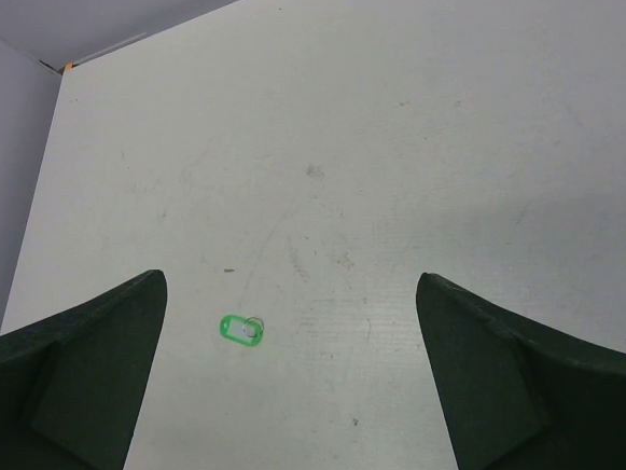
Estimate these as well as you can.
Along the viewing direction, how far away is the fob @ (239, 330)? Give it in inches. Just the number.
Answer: 15.6
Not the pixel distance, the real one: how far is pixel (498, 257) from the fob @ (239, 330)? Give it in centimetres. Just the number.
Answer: 23.2
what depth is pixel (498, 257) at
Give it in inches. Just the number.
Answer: 12.3
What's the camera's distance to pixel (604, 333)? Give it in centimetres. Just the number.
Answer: 27.2
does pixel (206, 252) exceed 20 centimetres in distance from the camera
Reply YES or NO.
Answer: YES
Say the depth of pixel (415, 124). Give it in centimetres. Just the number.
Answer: 37.3
